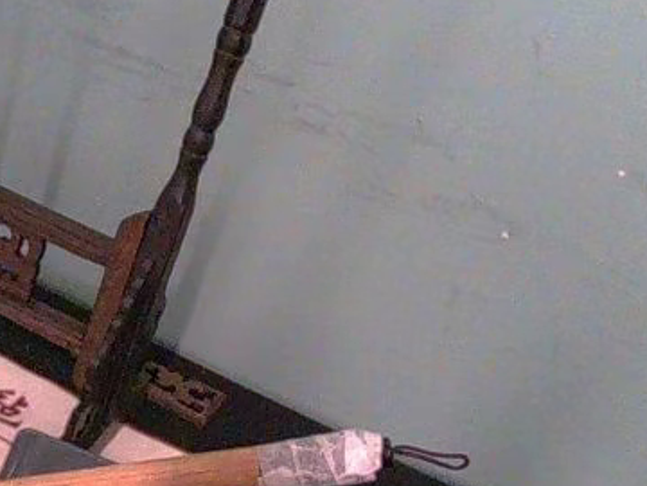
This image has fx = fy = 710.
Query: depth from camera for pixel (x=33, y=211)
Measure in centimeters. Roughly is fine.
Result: 31cm
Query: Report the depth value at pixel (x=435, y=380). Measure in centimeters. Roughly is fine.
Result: 43cm
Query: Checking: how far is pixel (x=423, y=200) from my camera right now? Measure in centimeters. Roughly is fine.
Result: 40cm
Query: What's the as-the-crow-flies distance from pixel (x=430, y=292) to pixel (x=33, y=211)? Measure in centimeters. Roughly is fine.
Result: 22cm
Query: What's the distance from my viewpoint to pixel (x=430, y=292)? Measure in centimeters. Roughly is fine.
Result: 41cm
